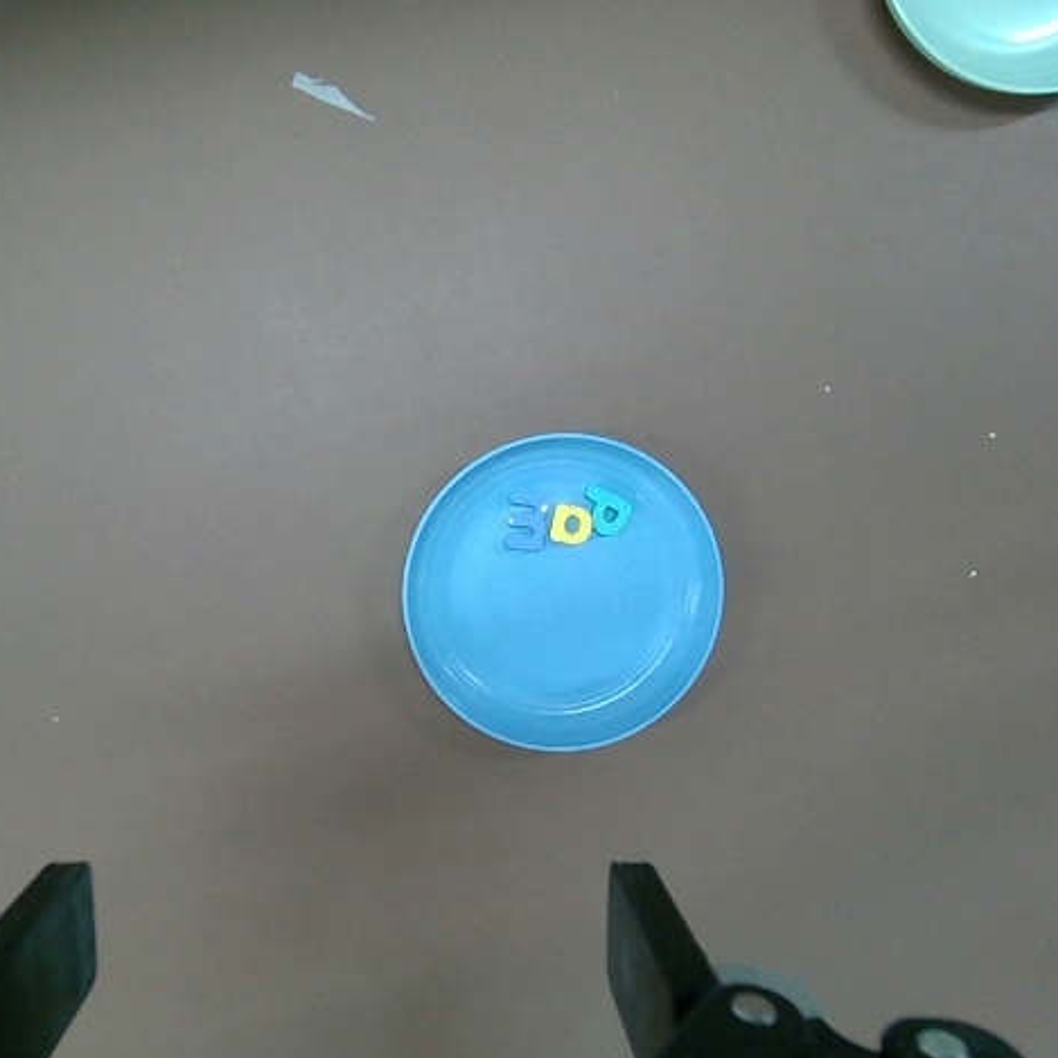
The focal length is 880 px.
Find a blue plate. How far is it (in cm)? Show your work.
Pixel: (565, 562)
Opposite edges: (419, 664), (708, 520)
Span in pixels = sqrt((708 - 419)**2 + (664 - 520)**2) = 323 px
Real span ~ 19.6 cm
Distance from the camera = focal length * real span / span in pixels = 880 * 19.6 / 323 = 53.4 cm
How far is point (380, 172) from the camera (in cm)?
53.1
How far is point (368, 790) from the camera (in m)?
0.57
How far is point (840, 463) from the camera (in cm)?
55.0
